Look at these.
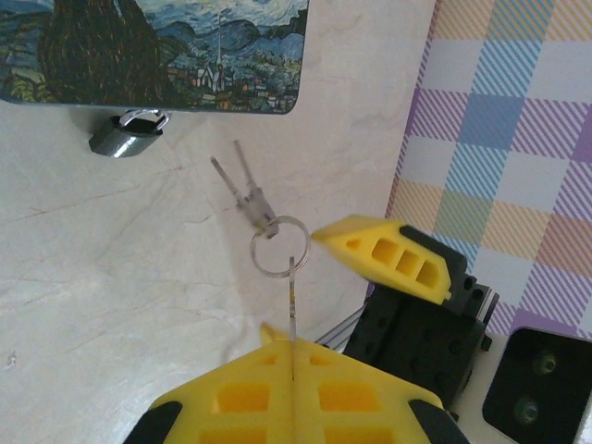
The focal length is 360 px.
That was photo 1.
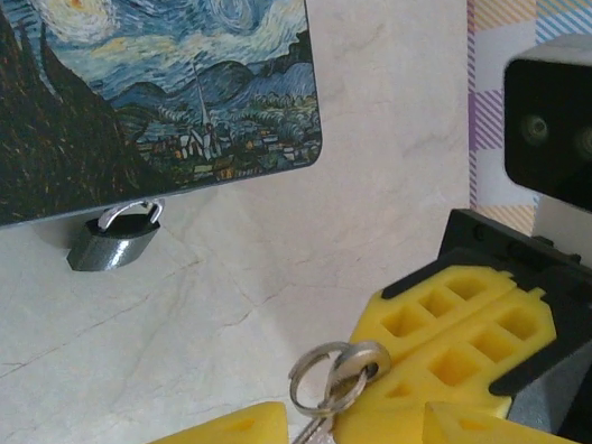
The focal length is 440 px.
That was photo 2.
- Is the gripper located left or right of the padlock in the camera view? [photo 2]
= right
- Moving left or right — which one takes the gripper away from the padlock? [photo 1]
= right
